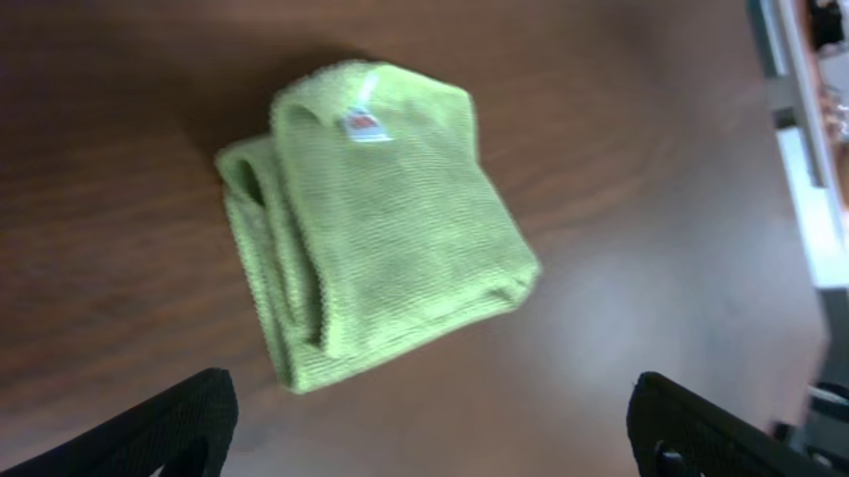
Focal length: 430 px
Do you know how wide the green cloth seen at <388, 256> is, in m? Use a full sentence. Answer: The physical width of the green cloth seen at <388, 256> comes out to 0.13 m.
Depth reading at the green cloth seen at <388, 256>, in m? Use a full sentence. Answer: The camera is separated from the green cloth seen at <388, 256> by 0.18 m.
